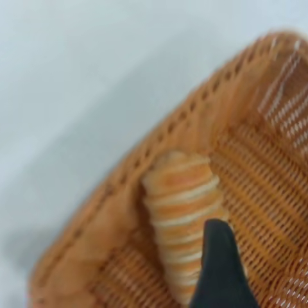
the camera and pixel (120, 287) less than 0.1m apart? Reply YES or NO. NO.
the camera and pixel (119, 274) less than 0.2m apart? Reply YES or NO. NO.
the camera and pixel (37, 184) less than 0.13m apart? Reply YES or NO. NO.
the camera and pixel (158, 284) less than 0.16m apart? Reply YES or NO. NO.
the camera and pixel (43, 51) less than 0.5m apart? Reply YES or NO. YES.
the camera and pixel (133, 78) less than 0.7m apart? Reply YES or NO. YES.
